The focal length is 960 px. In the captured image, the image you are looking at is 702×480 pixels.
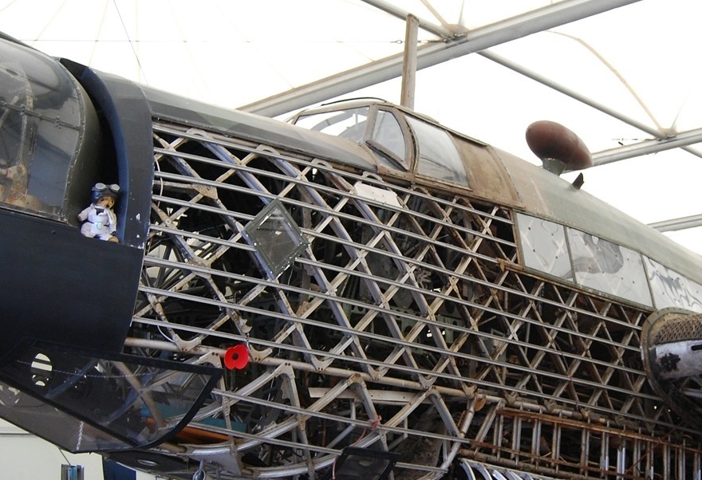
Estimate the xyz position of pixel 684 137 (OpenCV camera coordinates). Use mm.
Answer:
(7037, -2193, 19703)

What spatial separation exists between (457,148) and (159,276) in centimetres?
279

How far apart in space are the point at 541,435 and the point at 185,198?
10.5 feet

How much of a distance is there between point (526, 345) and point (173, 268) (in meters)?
2.87

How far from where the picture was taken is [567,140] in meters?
9.40

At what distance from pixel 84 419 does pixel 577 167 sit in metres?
5.65

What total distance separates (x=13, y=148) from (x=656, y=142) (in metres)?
17.2

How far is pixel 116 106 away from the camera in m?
5.70

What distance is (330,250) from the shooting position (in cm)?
661

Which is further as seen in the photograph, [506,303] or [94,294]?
[506,303]

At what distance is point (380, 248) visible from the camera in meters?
6.55

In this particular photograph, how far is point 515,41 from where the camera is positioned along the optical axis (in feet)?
56.2

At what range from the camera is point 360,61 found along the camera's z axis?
57.9 ft

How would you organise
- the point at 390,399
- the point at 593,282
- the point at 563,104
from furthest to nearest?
the point at 563,104 → the point at 593,282 → the point at 390,399

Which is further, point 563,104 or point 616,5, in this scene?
point 563,104

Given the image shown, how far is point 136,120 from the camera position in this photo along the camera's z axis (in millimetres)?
5701

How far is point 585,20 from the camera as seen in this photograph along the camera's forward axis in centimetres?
1616

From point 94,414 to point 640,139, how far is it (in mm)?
17054

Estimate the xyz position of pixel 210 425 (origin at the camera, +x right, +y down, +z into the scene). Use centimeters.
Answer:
(-83, 113, 596)

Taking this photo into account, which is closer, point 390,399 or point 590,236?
point 390,399

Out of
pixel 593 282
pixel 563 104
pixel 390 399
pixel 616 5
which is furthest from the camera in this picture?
pixel 563 104

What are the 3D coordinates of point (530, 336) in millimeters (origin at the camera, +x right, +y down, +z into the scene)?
(1406, 762, 7427)

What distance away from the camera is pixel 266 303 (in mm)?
6046
